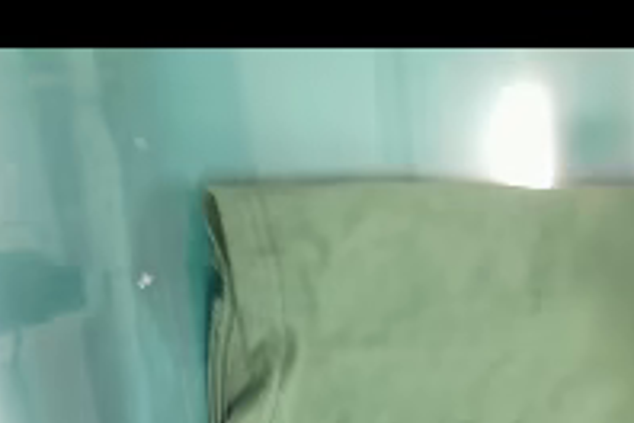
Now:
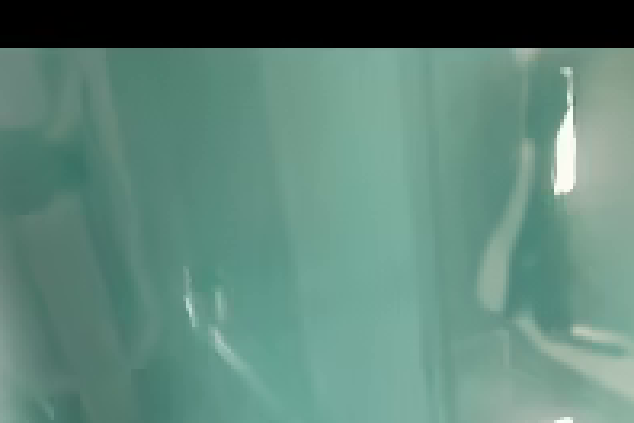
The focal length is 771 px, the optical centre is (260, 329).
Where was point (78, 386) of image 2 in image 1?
out of view
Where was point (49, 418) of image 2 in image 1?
out of view
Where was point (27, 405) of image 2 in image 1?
out of view
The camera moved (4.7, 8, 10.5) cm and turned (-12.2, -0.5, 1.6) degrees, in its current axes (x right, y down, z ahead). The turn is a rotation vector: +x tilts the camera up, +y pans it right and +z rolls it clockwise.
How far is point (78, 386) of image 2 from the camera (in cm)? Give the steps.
Match in image 1: out of view, so can't triangulate
Depth ≈ 34.8 cm
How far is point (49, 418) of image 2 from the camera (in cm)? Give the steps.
Match in image 1: out of view, so can't triangulate
Depth ≈ 34.9 cm
